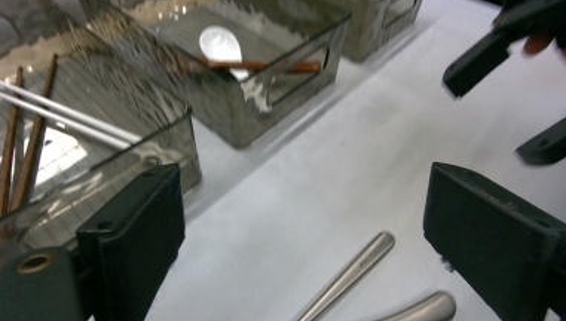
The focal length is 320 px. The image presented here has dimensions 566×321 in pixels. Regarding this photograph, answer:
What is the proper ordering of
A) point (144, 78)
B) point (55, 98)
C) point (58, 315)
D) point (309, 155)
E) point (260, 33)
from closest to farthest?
point (58, 315) → point (144, 78) → point (309, 155) → point (55, 98) → point (260, 33)

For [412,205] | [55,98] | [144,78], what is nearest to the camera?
[144,78]

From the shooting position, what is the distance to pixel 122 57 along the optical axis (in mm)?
247

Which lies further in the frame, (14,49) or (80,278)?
(14,49)

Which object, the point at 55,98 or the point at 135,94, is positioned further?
the point at 55,98

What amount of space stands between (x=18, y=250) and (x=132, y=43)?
0.21m

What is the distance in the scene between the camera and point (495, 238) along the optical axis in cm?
7.3

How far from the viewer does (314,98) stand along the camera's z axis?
339 millimetres

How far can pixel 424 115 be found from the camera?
1.095 feet

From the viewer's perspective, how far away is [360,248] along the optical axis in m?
0.24

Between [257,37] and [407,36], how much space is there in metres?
0.20

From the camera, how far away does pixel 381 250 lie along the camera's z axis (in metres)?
0.24

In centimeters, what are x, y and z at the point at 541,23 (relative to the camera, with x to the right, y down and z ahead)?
(14.8, -7.9, 18.5)

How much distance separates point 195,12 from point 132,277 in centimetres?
44.5

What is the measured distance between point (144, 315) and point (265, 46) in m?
0.36

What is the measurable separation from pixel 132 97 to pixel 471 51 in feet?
0.87

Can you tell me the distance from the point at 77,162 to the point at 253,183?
0.489 feet

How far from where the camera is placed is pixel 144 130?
0.30 metres

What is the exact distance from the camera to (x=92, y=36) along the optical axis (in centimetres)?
26.5

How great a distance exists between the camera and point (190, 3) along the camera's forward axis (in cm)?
44.7

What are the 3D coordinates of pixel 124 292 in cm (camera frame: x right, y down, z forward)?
(-3.3, 2.7, 6.6)

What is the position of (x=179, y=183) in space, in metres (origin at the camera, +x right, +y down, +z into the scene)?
(-0.030, 0.007, 0.094)
